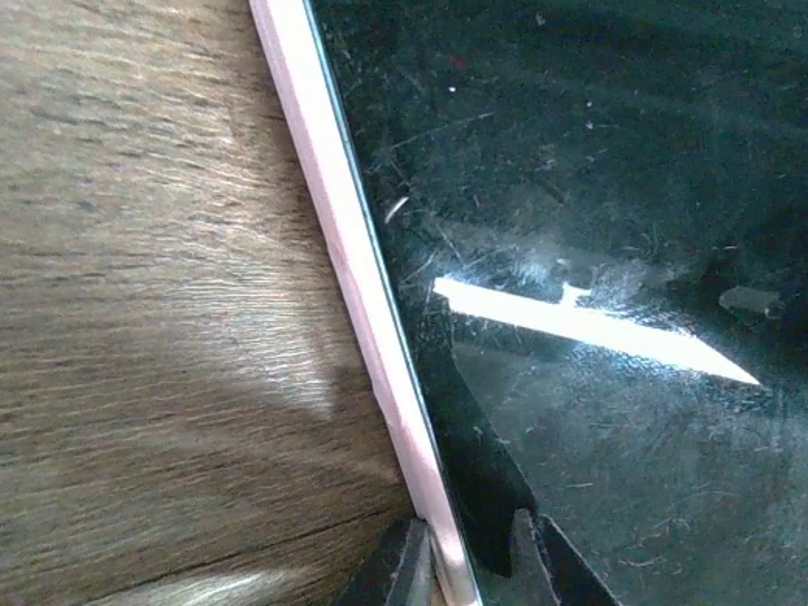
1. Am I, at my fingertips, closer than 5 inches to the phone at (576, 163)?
Yes
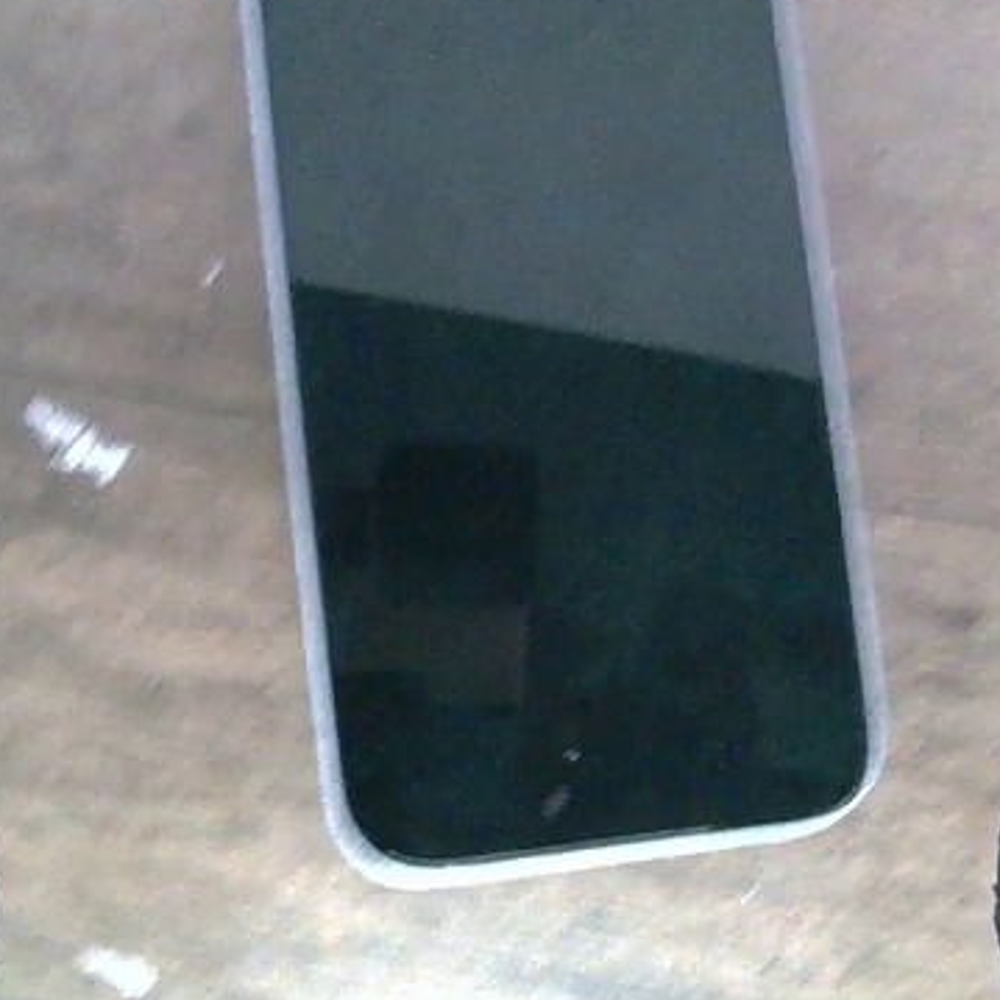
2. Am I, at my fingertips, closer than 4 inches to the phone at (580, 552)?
Yes
